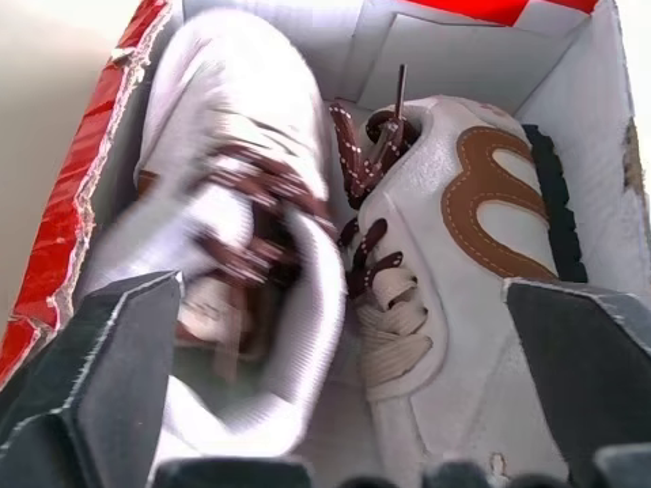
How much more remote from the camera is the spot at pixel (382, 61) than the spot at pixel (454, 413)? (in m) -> The spot at pixel (382, 61) is 0.066 meters farther back.
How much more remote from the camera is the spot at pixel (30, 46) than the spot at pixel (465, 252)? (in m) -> The spot at pixel (30, 46) is 0.070 meters farther back.
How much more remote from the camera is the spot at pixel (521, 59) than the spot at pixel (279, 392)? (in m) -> The spot at pixel (521, 59) is 0.070 meters farther back.
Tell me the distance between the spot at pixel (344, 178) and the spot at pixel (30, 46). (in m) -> Roughly 0.150 meters in a straight line.
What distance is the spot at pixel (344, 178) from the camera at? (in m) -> 0.178 meters, roughly.
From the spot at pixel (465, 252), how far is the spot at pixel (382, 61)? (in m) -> I get 0.087 meters.
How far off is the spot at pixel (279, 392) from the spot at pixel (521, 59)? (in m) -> Close to 0.149 meters.
